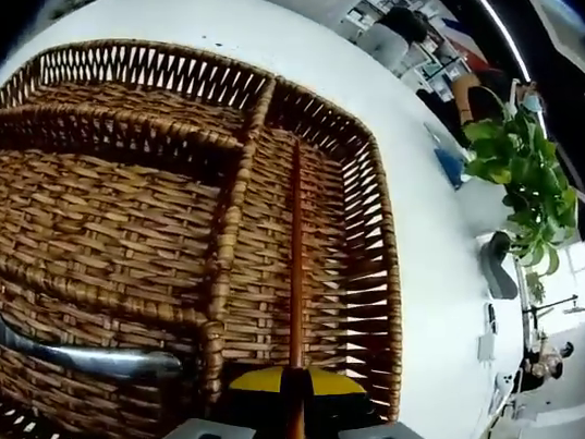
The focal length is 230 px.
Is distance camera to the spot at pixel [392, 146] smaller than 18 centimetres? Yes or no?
no
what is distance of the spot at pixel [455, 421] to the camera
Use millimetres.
~168 millimetres
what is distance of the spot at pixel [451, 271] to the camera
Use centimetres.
~27.7 centimetres
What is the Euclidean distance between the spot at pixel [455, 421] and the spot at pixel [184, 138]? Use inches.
~17.4 inches
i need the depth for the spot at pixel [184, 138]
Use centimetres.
~10.5 centimetres
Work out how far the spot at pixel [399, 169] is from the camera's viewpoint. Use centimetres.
~29.8 centimetres
